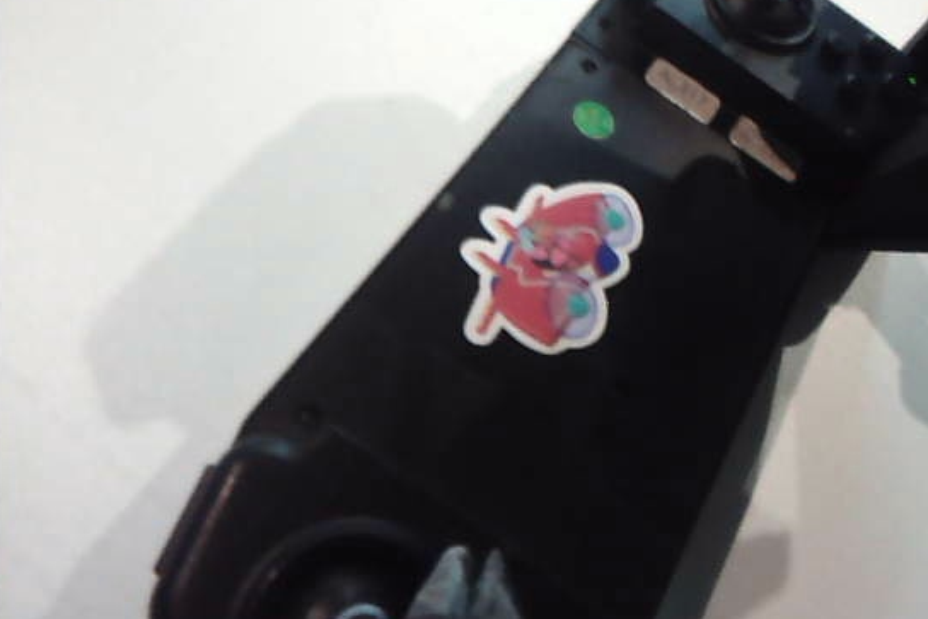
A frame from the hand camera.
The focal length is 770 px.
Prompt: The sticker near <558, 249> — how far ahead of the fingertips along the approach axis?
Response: 8.8 cm.

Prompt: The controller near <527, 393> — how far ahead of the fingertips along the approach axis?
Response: 6.0 cm.

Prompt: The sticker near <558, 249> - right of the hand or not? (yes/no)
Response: Yes.

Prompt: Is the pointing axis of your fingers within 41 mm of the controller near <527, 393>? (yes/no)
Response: Yes.

